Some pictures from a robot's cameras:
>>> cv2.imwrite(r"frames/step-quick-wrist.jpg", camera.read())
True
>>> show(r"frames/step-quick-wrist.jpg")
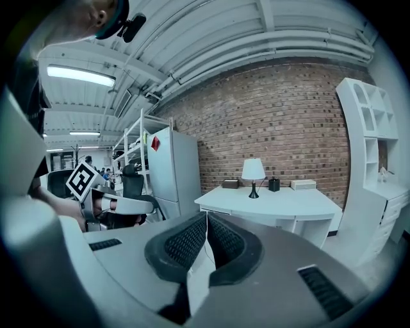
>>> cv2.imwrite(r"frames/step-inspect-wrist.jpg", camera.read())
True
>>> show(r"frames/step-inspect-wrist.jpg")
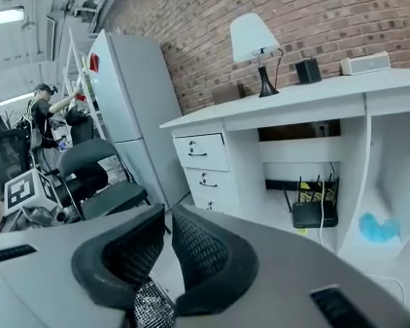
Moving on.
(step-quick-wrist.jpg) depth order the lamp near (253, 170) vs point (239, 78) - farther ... point (239, 78)
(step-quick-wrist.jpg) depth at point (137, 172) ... 1226 mm
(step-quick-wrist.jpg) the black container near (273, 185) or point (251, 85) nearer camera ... the black container near (273, 185)
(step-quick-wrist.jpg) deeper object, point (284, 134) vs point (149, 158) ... point (149, 158)
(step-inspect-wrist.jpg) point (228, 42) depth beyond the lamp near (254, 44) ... 384 mm
